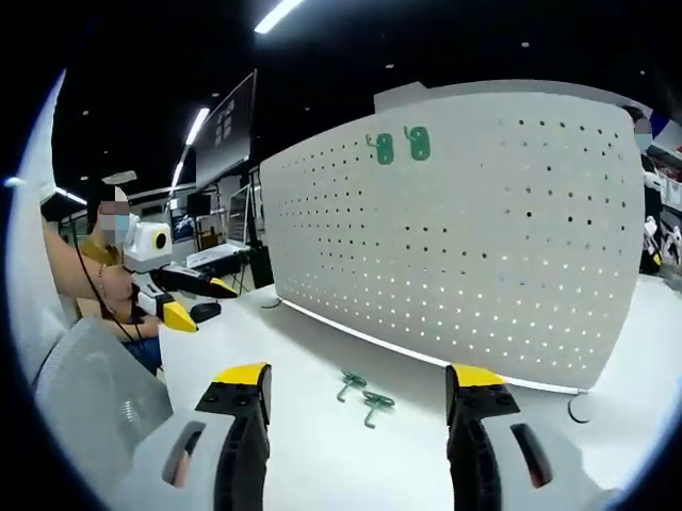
farthest of point 384,327 and point 464,372: Point 384,327
depth reading for point 187,229: 3.915 meters
lens-to-point 411,151 distance: 0.256 meters
point 427,294 → point 411,151 length: 0.190 meters
